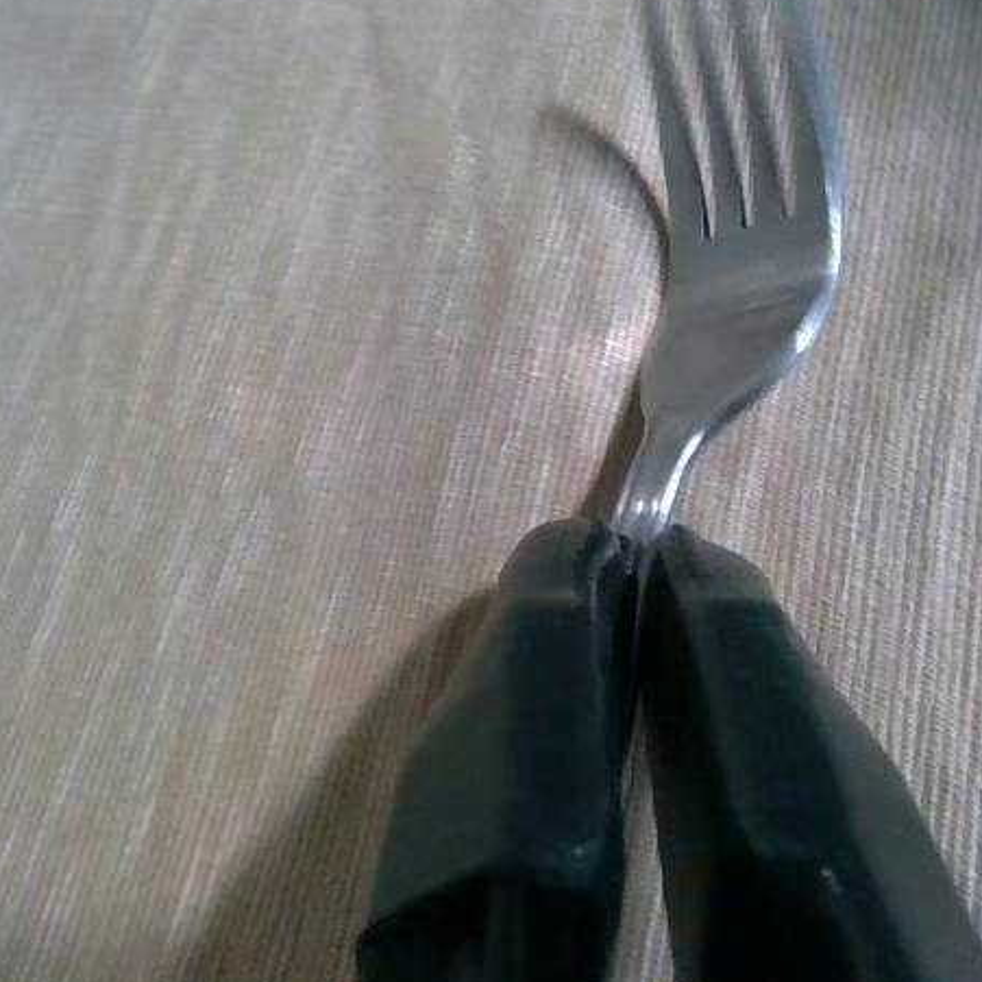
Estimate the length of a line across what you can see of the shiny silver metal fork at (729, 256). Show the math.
True size: about 2.4 cm
Endpoints: (668, 253), (840, 263)
Size in pixels = sqrt((840 - 668)^2 + (263 - 253)^2) = 172 px
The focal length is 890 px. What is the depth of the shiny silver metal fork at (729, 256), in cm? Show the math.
Depth = focal length * true size / size in pixels = 890 * 2.4 / 172 = 12.4 cm
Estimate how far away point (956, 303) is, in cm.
11.9
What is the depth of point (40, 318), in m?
0.15
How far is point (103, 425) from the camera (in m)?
0.14
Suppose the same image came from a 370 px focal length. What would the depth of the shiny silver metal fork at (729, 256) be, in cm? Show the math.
Depth = focal length * true size / size in pixels = 370 * 2.4 / 172 = 5.2 cm
